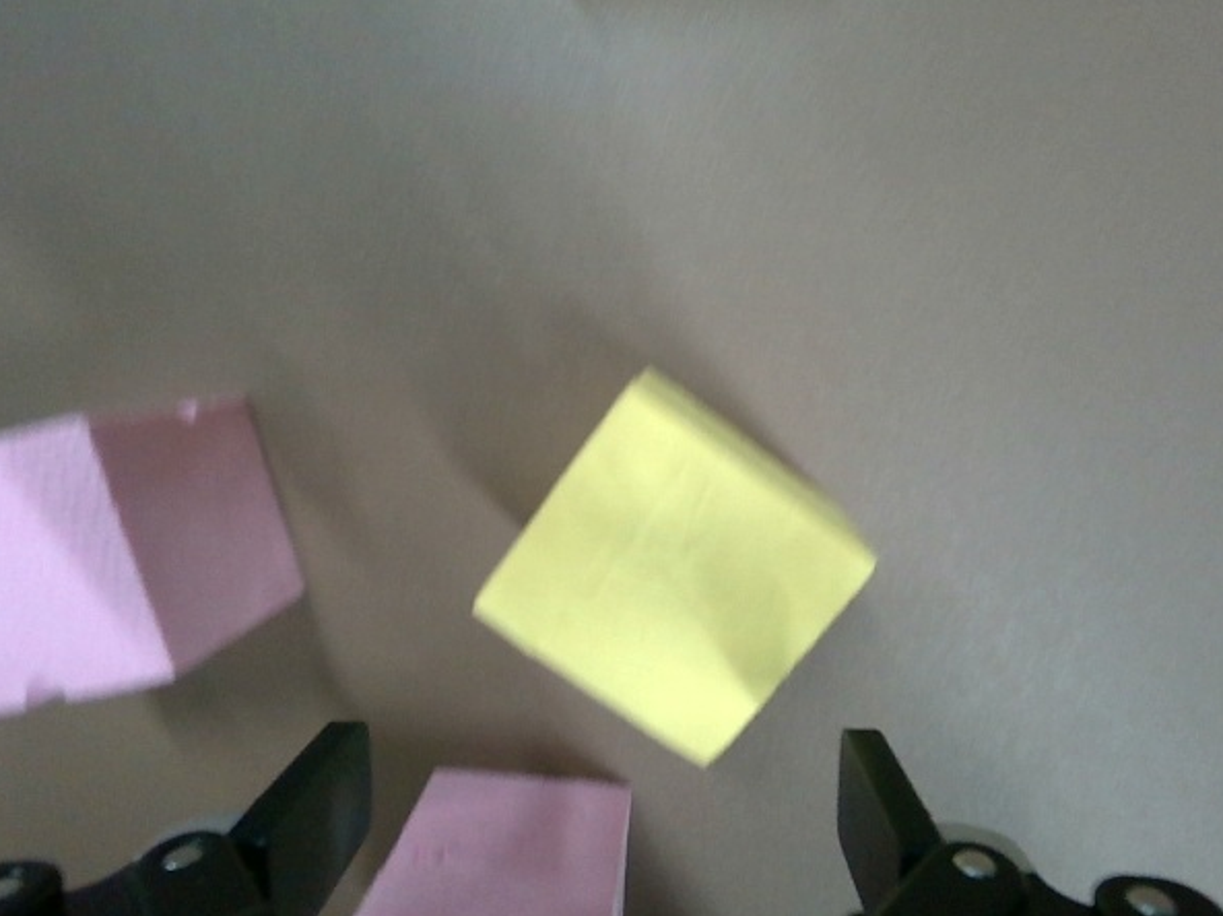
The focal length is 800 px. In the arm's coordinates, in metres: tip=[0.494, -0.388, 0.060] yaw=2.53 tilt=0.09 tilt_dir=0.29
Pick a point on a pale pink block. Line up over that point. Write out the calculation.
Pale pink block: pixel (506, 861)
Going straight down, the gripper lands at: (633, 643)
Offset right in the image: about -0.031 m
Offset up in the image: about -0.045 m
Image right, in the arm's axes = (cos(yaw), sin(yaw)) = (cos(2.53), sin(2.53)) = (-0.819, 0.574)
Image up, in the arm's axes = (-sin(yaw), cos(yaw)) = (-0.574, -0.819)
Move = offset right * image right + offset up * image up = -0.031 * (-0.819, 0.574) + (-0.045) * (-0.574, -0.819) = (0.051, 0.019) m
Target = tip + move = (0.494, -0.388) + (0.051, 0.019) = (0.545, -0.369) m
Length of the move = sqrt(0.051^2 + 0.019^2) = 0.054 m
Lined up before moving (within 0.02 m)? 0.054 >= 0.02, so no
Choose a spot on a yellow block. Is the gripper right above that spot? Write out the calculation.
Yellow block: pixel (679, 570)
Going straight down, the gripper lands at: (633, 643)
Offset right in the image: about 0.016 m
Offset up in the image: about 0.040 m
Image right, in the arm's axes = (cos(yaw), sin(yaw)) = (cos(2.53), sin(2.53)) = (-0.819, 0.574)
Image up, in the arm's axes = (-sin(yaw), cos(yaw)) = (-0.574, -0.819)
Move = offset right * image right + offset up * image up = 0.016 * (-0.819, 0.574) + 0.040 * (-0.574, -0.819) = (-0.036, -0.024) m
Target = tip + move = (0.494, -0.388) + (-0.036, -0.024) = (0.458, -0.412) m
Length of the move = sqrt((-0.036)^2 + (-0.024)^2) = 0.043 m
Lined up (within 0.02 m)? 0.043 >= 0.02, so no
